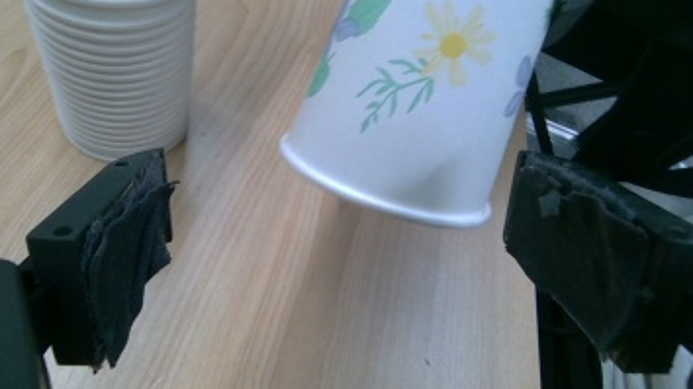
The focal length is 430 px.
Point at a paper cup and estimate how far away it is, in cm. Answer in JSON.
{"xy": [398, 137], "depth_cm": 10.5}
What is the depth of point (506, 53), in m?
0.10
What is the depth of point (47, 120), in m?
0.24
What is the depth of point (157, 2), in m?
0.17
